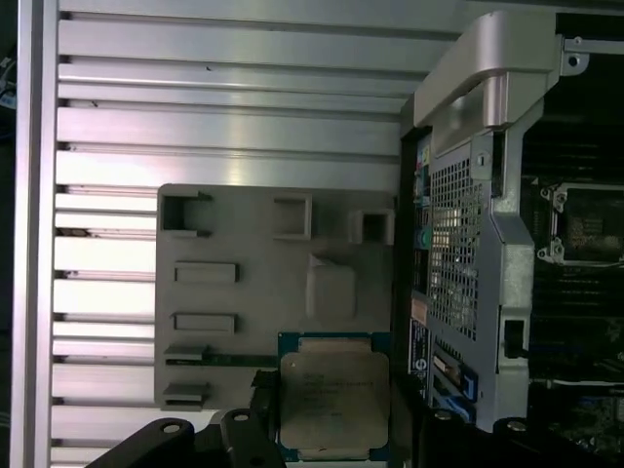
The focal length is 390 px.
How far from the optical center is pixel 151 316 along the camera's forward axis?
357 millimetres

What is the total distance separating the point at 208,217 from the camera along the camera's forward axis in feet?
1.148

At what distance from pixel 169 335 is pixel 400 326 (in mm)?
211

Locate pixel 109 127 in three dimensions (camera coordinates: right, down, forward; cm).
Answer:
(-18.5, -10.2, 35.0)

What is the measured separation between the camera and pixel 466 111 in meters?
0.234

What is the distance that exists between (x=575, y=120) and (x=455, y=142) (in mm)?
171

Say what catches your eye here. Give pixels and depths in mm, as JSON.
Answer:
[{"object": "bench", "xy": [225, 108], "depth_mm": 354}, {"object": "grey fixture plate", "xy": [245, 293], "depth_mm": 352}, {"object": "cpu", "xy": [333, 395], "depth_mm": 145}]

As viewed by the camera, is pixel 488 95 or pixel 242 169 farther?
pixel 242 169

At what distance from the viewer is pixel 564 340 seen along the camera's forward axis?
0.354 meters

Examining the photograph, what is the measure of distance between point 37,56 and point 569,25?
0.417 meters

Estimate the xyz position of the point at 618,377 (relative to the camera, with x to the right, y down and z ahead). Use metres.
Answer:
(0.233, 0.105, 0.289)

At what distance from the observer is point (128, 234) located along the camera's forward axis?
355mm

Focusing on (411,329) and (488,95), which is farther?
(411,329)

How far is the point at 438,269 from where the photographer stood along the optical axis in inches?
11.29

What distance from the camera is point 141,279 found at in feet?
1.165

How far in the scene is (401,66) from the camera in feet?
1.174

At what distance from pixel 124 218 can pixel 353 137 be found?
22.5cm

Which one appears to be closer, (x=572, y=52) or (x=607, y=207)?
(x=572, y=52)
